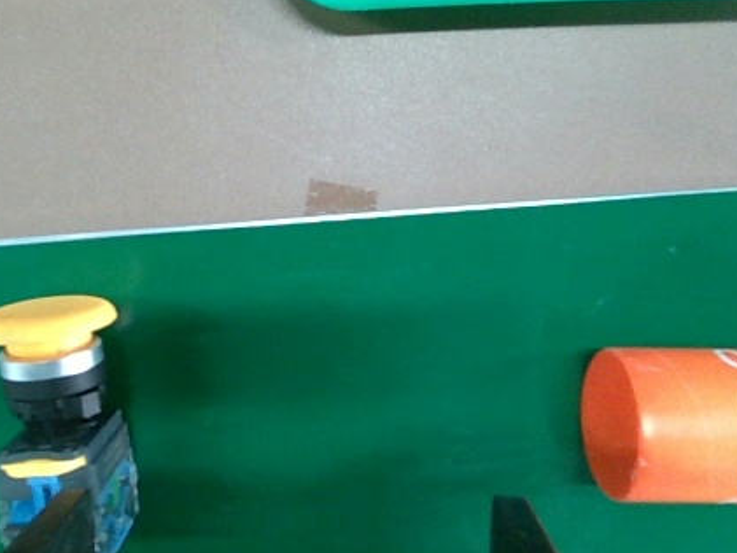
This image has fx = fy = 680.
| the yellow button at (51, 403) lateral offset from jaws | 0.07 m left |
| the yellow button at (51, 403) offset from fingertips along pointing direction | 0.03 m |
| wrist-cam vertical offset from the gripper's centerline to the yellow button at (51, 403) | 0.02 m up |
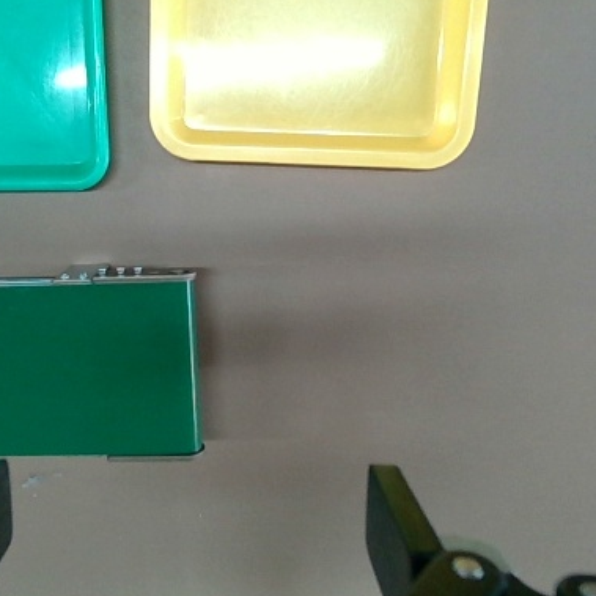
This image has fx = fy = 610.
| the yellow tray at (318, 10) lateral offset from jaws | 0.08 m right |
| the yellow tray offset from fingertips along pointing direction | 0.37 m |
| wrist-cam vertical offset from the gripper's centerline to the yellow tray | 0.22 m up |
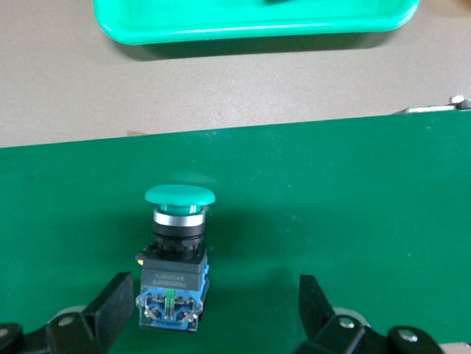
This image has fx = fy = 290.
| the conveyor at (354, 198) lateral offset from jaws | 0.08 m right |
| the conveyor at (354, 198) offset from fingertips along pointing direction | 0.02 m |
| wrist-cam vertical offset from the gripper's centerline to the green button at (174, 277) | 0.01 m up |
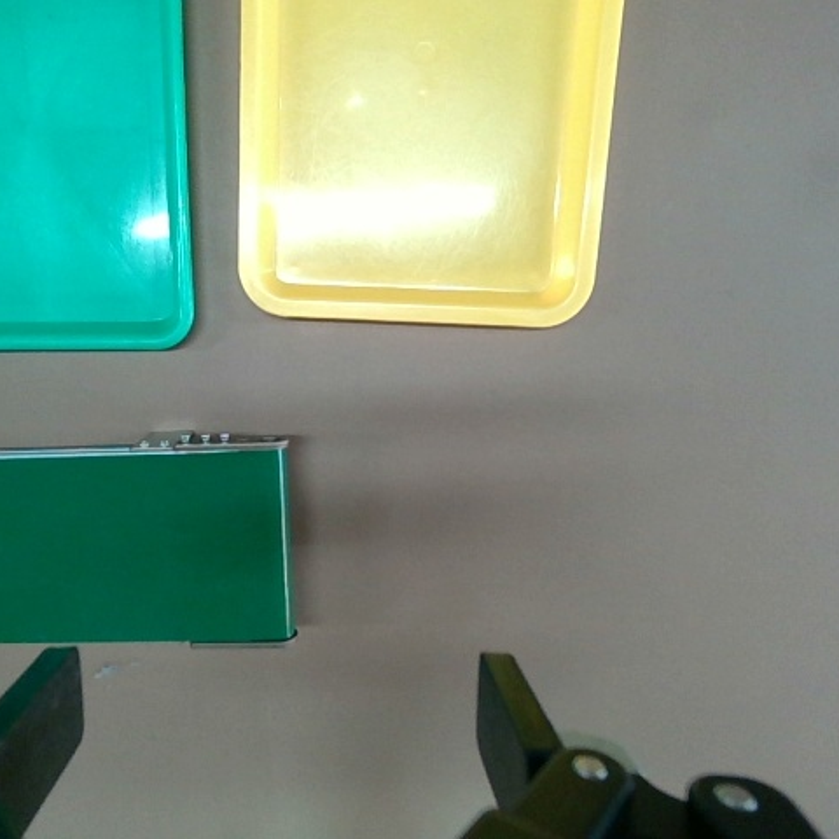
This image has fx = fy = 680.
| the yellow tray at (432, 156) lateral offset from jaws | 0.09 m right |
| the yellow tray offset from fingertips along pointing direction | 0.37 m |
| wrist-cam vertical offset from the gripper's centerline to the yellow tray | 0.22 m up |
